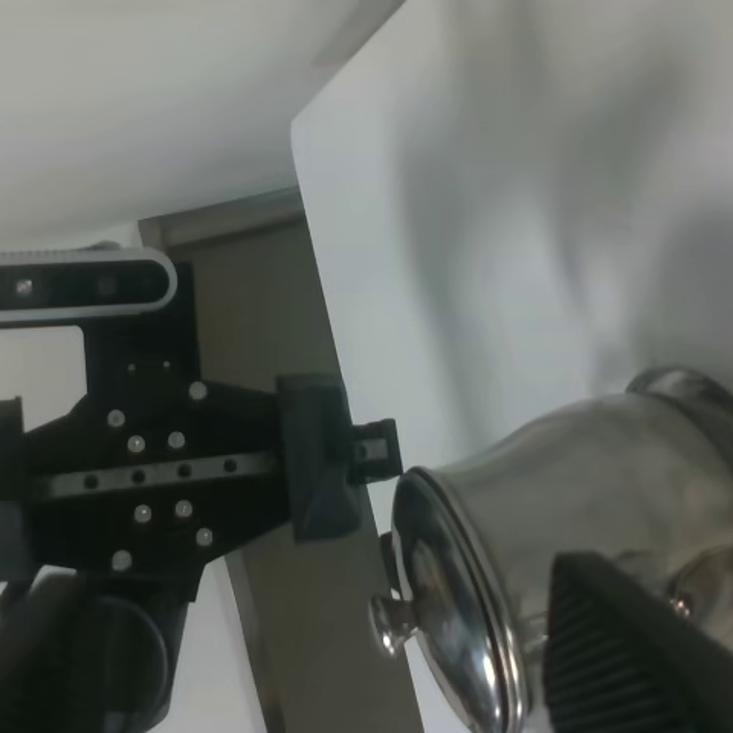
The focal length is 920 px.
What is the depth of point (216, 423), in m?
0.246
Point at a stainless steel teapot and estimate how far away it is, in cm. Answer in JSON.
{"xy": [649, 477], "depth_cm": 24.0}
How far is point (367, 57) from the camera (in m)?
0.488
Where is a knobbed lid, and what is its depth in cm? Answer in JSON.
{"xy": [454, 607], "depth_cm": 23.4}
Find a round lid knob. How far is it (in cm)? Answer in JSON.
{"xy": [393, 617], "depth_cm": 24.9}
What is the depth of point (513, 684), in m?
0.221
